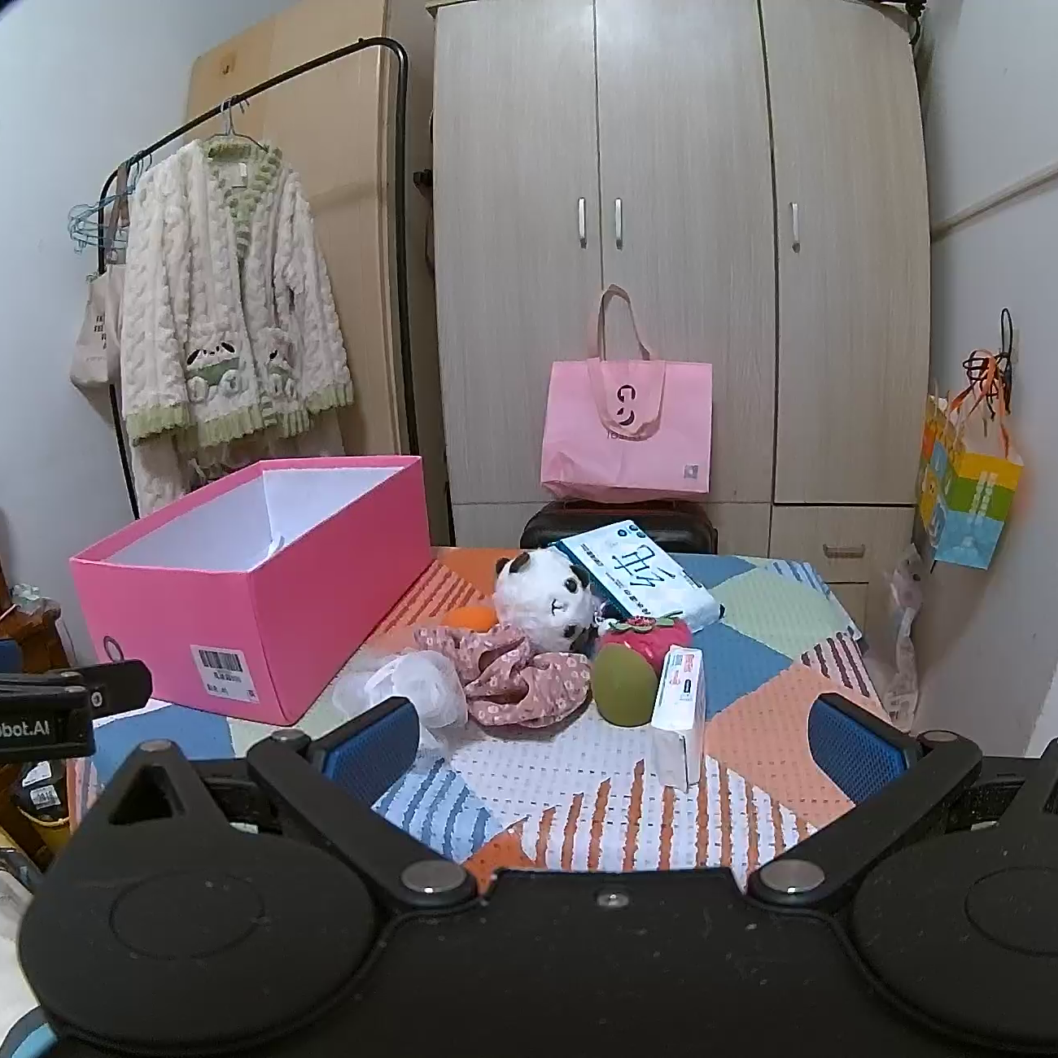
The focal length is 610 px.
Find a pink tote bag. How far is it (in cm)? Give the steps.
Location: (627, 427)
Opposite edges: (549, 390), (711, 398)
Apparent span = √((711 - 549)² + (398 - 390)²) = 162 px
Real span ≈ 31.2 cm
Depth = focal length · real span / apparent span = 610 · 31.2 / 162 = 117.5 cm
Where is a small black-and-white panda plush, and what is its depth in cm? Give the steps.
Location: (541, 592)
Opposite edges: (493, 599), (593, 599)
Apparent span = 593 - 493 = 100 px
Real span ≈ 7.0 cm
Depth = focal length · real span / apparent span = 610 · 7.0 / 100 = 42.7 cm
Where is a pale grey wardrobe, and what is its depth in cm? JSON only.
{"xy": [614, 141], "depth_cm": 100.3}
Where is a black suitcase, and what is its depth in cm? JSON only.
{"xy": [677, 526], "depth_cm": 109.8}
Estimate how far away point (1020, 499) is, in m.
0.784
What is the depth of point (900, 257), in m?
1.049
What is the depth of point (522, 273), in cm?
112.1
